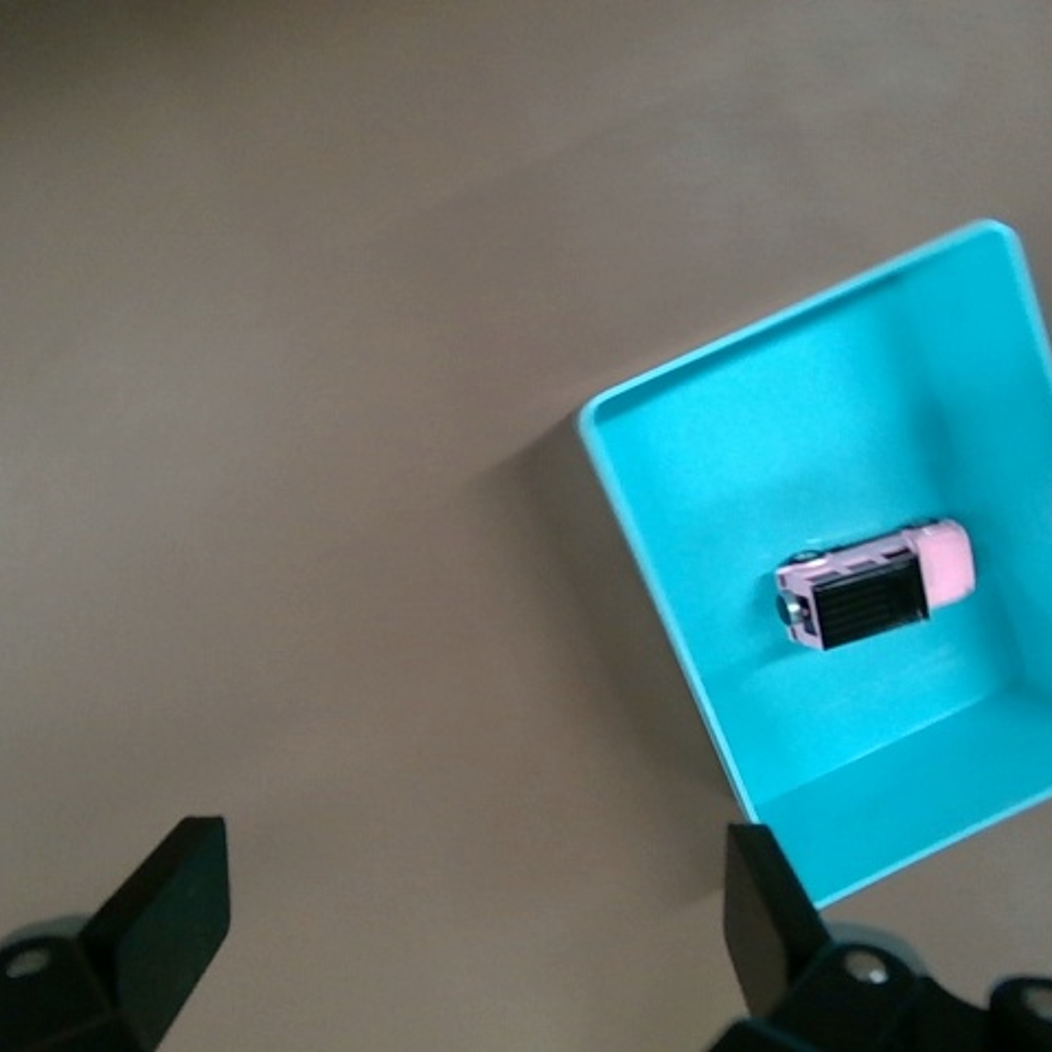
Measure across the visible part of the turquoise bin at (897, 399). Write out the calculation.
Actual size ≈ 32.9 cm
Edges: (787, 309), (1005, 814)
Apparent size = √((1005 − 787)² + (814 − 309)²) = 550 px
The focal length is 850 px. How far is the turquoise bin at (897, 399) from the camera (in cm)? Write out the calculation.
Distance = focal length × actual size ÷ apparent size = 850 × 32.9 ÷ 550 = 50.8 cm
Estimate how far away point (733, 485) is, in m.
0.540
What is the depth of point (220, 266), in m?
0.479
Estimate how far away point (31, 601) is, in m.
0.498
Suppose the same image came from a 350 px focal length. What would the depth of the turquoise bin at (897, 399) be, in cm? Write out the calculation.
Distance = focal length × actual size ÷ apparent size = 350 × 32.9 ÷ 550 = 20.9 cm
